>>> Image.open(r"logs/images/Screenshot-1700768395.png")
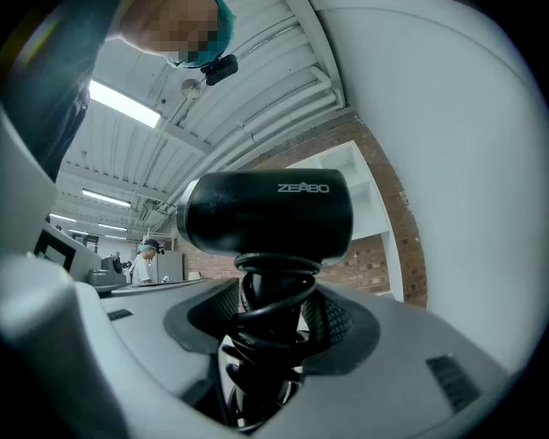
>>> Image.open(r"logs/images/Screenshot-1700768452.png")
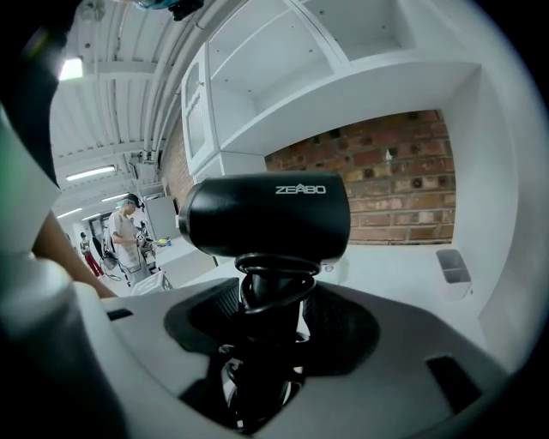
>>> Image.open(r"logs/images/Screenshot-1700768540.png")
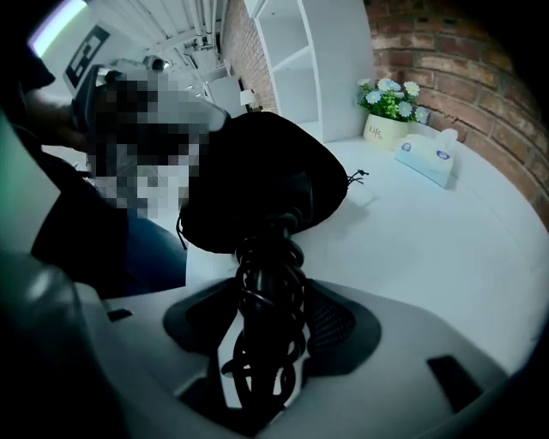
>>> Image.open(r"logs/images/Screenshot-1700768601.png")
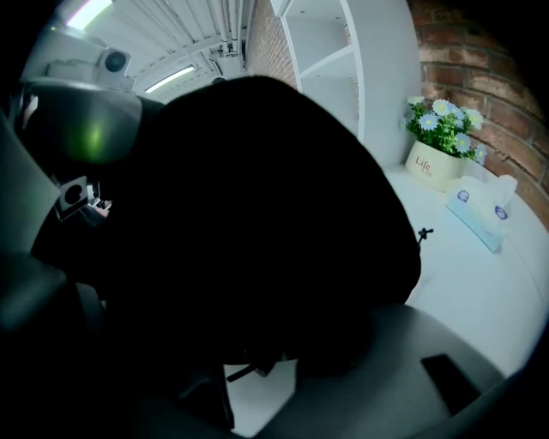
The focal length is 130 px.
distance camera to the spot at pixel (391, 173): 0.225 m
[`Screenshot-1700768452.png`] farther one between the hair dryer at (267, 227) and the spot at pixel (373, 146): the spot at pixel (373, 146)
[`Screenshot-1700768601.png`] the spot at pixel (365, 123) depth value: 0.183 m
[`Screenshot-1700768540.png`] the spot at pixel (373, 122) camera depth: 0.250 m
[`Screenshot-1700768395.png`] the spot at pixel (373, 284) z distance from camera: 0.785 m
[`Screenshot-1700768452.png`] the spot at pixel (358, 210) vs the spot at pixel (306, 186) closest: the spot at pixel (306, 186)
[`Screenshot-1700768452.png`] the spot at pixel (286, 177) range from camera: 0.090 m
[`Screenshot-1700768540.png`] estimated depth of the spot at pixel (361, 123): 0.312 m
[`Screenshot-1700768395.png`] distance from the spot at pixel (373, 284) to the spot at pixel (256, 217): 1.167 m
